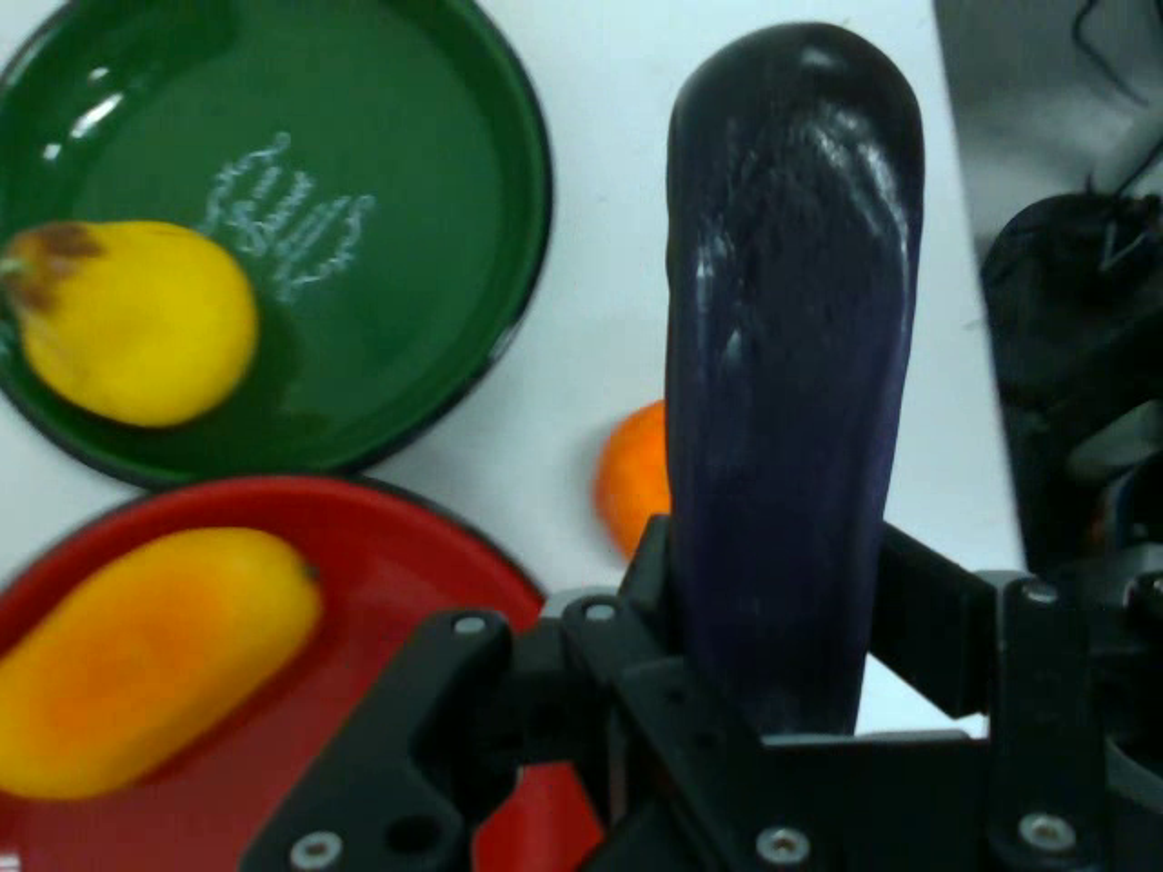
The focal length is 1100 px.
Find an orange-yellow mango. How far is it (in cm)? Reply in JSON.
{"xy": [137, 663], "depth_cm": 34.9}
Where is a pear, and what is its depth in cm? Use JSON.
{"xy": [128, 322], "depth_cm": 32.7}
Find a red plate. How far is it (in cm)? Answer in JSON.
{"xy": [391, 545], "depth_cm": 37.3}
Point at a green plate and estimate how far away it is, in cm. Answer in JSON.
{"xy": [418, 182], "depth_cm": 38.9}
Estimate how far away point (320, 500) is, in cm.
36.3
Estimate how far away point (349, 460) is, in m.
0.37
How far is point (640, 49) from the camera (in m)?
0.41
